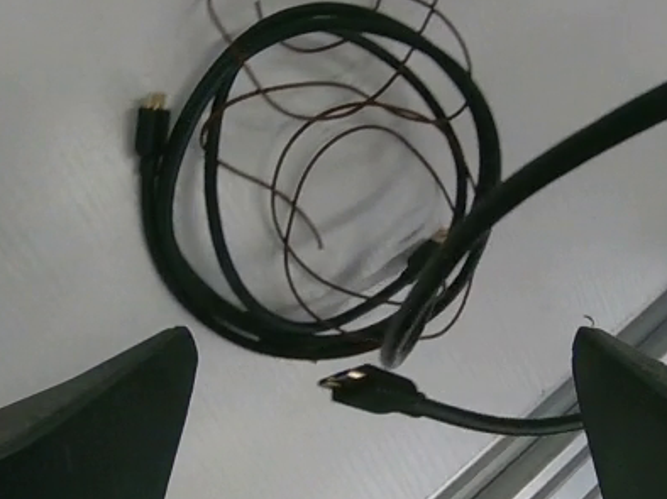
The point at (x=242, y=22) sits 291 mm from the camera.
The estimated depth of the point at (x=359, y=17) from the camera is 305 mm.
The point at (x=508, y=301) has a depth from the camera of 365 mm.
